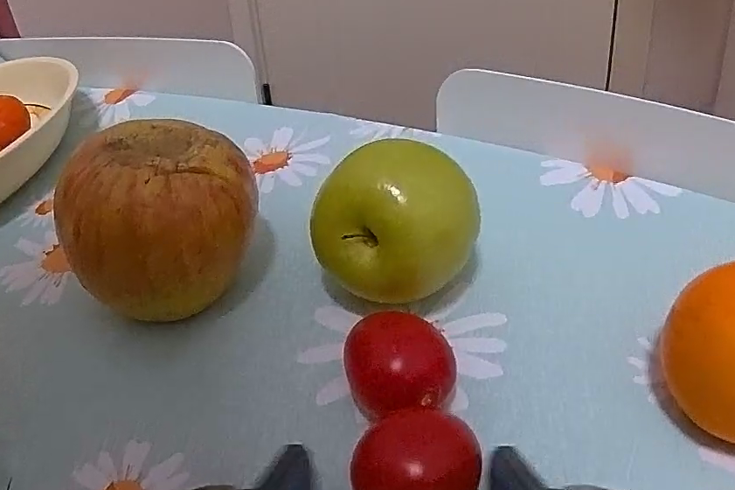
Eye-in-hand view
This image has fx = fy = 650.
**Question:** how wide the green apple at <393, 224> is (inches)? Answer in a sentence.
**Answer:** The width of the green apple at <393, 224> is 2.0 in.

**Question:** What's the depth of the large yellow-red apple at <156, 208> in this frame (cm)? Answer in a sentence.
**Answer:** The depth of the large yellow-red apple at <156, 208> is 18.2 cm.

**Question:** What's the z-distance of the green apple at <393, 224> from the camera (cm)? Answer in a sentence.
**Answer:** Relative to the camera, the green apple at <393, 224> sits at a depth of 19.3 cm.

